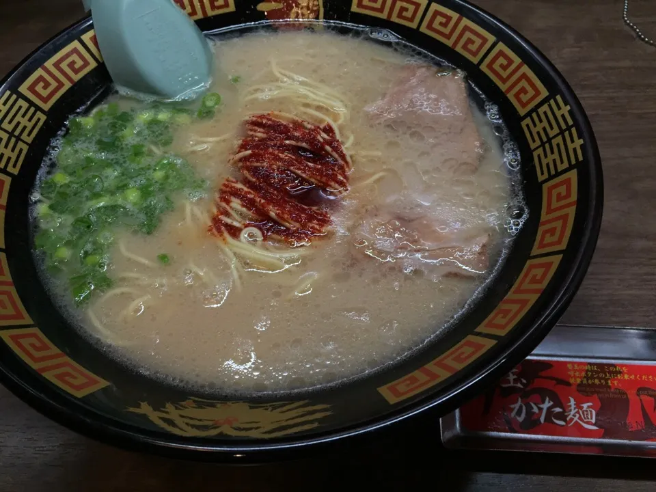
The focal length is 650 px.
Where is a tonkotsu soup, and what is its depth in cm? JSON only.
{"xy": [280, 214], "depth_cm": 22.4}
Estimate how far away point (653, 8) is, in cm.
30.8
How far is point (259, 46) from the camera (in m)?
0.285
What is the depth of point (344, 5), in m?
0.277
